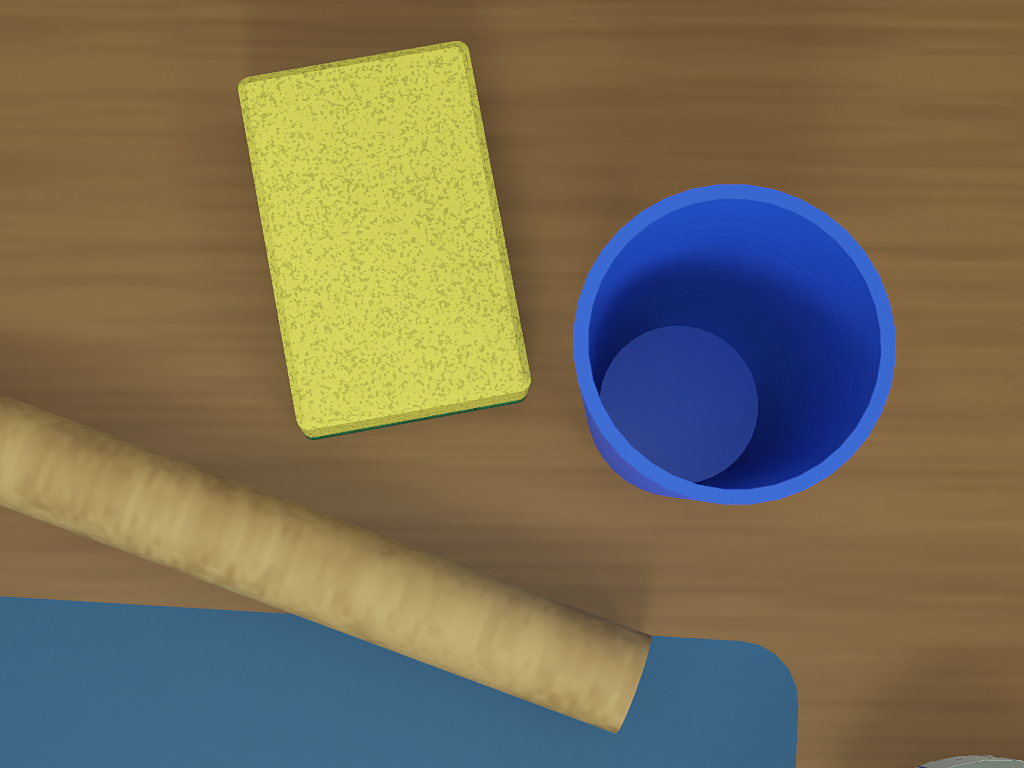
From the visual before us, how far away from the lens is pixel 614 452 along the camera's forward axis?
0.466 m

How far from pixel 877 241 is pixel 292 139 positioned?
0.150 m

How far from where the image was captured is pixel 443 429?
22.22 inches

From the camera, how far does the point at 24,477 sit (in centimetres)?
53.5

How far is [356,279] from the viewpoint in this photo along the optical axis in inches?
21.28

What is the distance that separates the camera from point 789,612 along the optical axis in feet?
1.842

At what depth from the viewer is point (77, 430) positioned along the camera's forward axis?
1.777ft

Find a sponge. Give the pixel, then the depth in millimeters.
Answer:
(384, 240), 542 millimeters

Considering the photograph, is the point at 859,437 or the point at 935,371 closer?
the point at 859,437

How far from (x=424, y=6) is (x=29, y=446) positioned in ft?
0.492

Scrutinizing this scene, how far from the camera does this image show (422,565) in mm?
538

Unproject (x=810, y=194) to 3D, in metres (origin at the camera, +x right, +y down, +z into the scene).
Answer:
(0.076, -0.048, 0.575)

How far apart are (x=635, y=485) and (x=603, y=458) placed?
0.012 meters

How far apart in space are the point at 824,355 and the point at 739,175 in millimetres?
90

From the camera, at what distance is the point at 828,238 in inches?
18.12

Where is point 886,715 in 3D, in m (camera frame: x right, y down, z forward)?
(0.092, 0.082, 0.559)

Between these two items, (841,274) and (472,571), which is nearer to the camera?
(841,274)

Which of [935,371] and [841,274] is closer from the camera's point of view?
[841,274]
